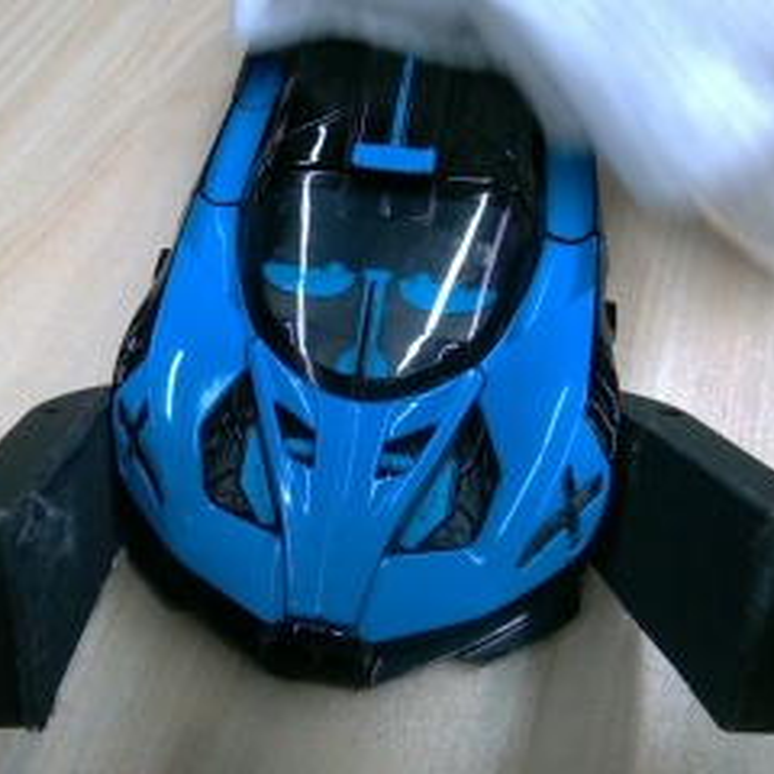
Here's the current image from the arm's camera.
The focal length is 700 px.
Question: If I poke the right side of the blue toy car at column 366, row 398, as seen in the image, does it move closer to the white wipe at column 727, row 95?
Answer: no

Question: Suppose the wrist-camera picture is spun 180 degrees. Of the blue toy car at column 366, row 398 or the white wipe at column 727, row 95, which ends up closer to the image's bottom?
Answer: the white wipe

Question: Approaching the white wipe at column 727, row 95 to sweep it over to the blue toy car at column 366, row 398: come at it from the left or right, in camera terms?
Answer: right

